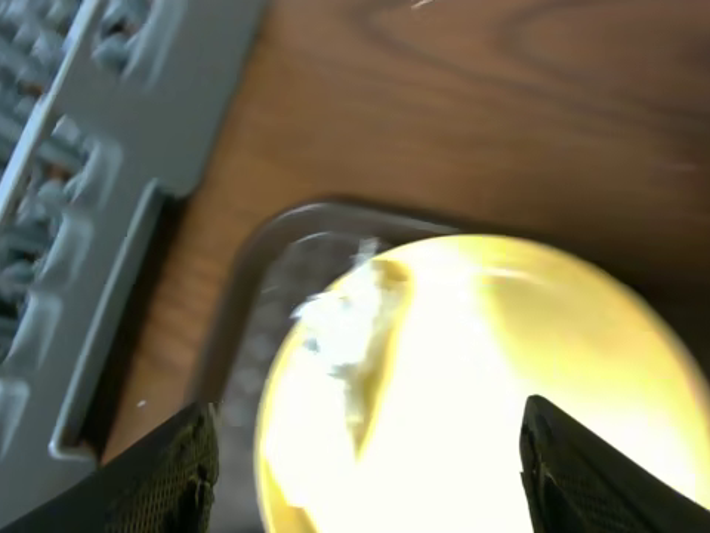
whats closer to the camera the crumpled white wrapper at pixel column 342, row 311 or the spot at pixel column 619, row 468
the spot at pixel column 619, row 468

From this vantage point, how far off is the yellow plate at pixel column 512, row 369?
roughly 217 mm

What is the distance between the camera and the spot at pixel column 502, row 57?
roughly 267 mm

